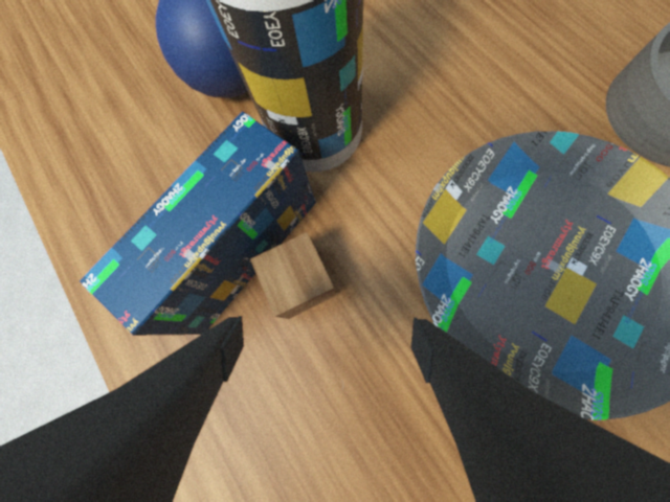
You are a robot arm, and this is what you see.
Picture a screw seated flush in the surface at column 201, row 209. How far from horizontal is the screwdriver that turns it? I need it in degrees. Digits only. 90
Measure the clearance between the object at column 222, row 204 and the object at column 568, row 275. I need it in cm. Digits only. 6
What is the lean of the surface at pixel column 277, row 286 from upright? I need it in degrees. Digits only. 90
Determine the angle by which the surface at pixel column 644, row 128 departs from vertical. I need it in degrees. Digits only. 1
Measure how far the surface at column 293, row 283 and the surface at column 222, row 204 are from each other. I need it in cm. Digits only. 5
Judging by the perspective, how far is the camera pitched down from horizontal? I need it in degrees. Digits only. 75
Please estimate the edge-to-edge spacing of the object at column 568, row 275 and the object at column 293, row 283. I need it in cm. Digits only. 5
